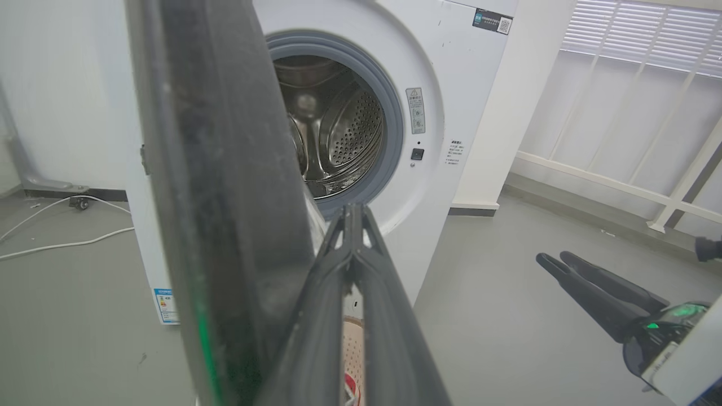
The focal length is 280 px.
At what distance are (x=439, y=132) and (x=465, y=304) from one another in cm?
61.1

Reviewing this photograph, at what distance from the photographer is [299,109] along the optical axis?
32.78 inches

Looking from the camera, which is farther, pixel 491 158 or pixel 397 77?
pixel 491 158

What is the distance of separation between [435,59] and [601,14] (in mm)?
1640

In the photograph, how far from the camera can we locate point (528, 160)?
1867 mm

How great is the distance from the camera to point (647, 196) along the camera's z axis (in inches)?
56.96

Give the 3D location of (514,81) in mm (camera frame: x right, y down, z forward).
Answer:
(629, -463, 1108)

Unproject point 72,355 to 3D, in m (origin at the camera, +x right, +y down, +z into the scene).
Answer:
(-0.616, 0.345, 0.559)

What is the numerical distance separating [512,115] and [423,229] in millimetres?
882

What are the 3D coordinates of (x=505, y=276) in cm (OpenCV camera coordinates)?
(53.8, 29.7, 101.2)

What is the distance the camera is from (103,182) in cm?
102.3

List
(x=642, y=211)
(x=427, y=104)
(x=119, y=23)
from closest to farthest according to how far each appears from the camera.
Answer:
(x=119, y=23), (x=427, y=104), (x=642, y=211)

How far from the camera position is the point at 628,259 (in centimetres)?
123.6

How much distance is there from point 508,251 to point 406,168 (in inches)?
33.81

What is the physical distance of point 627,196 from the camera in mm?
1538

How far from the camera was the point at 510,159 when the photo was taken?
4.227 ft

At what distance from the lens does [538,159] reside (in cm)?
182.7

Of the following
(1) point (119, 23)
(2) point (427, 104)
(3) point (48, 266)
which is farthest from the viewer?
(3) point (48, 266)

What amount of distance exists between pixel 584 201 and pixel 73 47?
2476 millimetres

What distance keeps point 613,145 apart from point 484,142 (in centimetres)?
95.7

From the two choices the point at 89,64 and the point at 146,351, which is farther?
the point at 89,64

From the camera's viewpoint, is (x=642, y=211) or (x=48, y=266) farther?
(x=642, y=211)

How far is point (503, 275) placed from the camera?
40.05 inches
